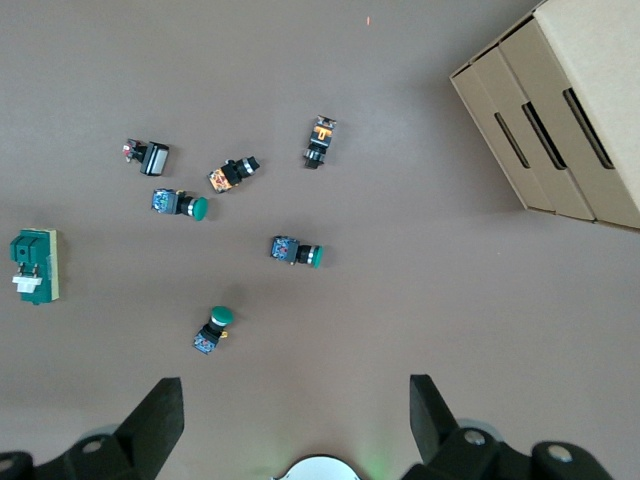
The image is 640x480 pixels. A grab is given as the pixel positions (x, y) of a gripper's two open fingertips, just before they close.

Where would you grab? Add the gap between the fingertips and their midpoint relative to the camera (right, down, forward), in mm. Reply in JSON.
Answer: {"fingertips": [[145, 177], [163, 137]], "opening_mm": 71, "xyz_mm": [-264, -132, 605]}

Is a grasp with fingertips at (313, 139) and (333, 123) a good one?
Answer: No

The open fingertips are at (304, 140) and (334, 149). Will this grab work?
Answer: Yes

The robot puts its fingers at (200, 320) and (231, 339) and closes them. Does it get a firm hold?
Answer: Yes

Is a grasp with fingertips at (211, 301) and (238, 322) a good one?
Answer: Yes

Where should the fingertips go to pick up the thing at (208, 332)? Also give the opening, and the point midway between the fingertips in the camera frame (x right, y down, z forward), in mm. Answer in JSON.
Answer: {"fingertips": [[192, 336], [239, 317]], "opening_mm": 89, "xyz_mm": [-181, 145, 656]}

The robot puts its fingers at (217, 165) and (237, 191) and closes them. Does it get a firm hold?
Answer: Yes

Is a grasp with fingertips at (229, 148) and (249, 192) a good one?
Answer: Yes

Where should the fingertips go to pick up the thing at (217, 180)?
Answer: [[225, 156], [246, 186]]

